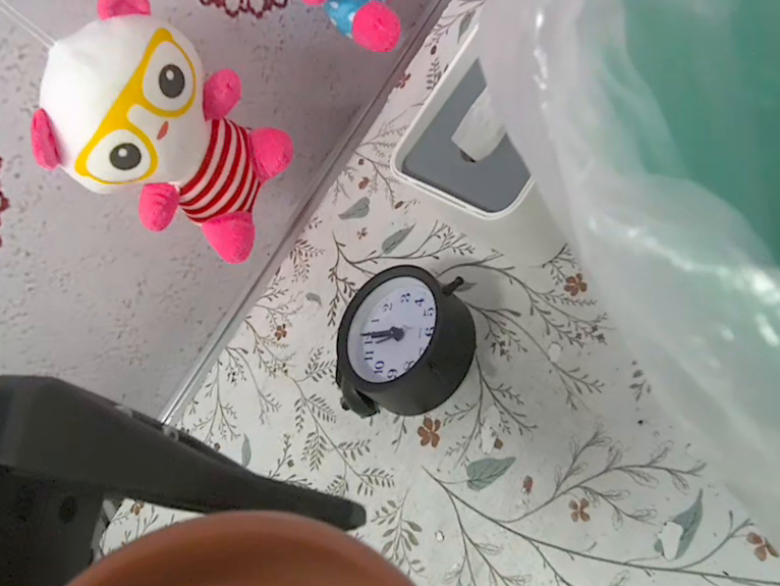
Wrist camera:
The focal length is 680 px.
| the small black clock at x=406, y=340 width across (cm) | 9.3 |
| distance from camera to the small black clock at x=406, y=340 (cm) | 43.9 |
